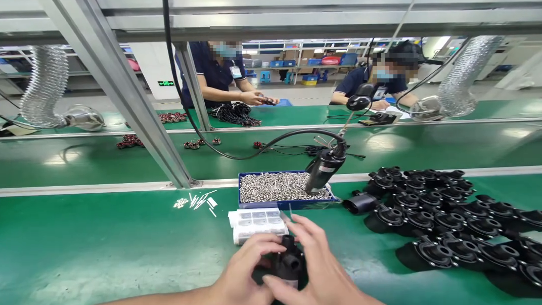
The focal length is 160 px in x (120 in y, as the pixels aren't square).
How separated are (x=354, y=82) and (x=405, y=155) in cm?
84.8

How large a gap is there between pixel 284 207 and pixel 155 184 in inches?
15.87

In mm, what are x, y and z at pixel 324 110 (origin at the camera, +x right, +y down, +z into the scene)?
(392, -417, 1246)

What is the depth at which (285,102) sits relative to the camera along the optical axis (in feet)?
5.54

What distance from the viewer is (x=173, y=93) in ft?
10.30

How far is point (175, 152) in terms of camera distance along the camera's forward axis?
368mm

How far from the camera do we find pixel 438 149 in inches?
33.01

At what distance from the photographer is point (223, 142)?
2.344ft

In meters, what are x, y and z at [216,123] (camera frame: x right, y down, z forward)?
(-0.319, -0.222, 0.887)

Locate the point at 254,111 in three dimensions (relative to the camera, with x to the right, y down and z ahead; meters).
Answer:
(-0.135, -0.424, 1.214)

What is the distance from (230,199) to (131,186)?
32.8 cm

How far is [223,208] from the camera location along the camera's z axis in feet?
1.32

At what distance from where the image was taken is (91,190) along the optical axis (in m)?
0.42

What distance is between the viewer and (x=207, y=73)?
0.80 metres

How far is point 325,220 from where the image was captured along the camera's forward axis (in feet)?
1.35

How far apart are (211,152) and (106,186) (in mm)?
376
